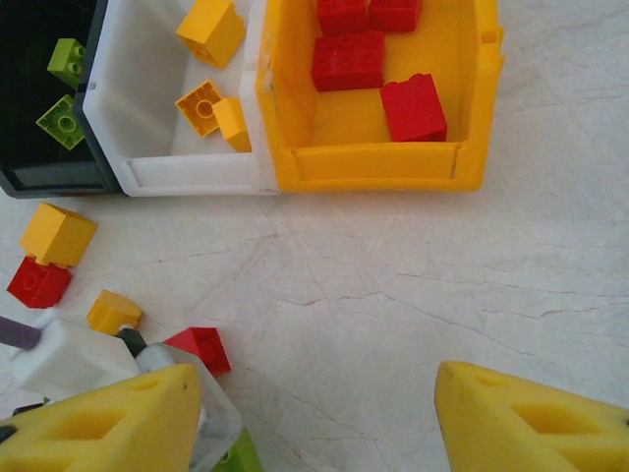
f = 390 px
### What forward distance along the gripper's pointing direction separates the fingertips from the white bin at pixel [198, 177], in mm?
approx. 179 mm

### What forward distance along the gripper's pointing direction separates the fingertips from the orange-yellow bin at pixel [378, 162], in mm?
approx. 147 mm

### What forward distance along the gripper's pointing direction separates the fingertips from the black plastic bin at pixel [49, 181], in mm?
approx. 222 mm

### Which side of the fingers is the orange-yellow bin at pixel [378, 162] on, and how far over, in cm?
right 3.7 cm

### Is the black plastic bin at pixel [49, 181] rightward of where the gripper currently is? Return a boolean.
false

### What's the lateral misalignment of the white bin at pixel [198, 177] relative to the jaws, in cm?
left 7.7 cm

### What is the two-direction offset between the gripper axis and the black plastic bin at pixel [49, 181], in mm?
left 208 mm / down 21 mm

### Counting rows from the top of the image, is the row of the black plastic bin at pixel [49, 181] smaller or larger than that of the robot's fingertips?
smaller

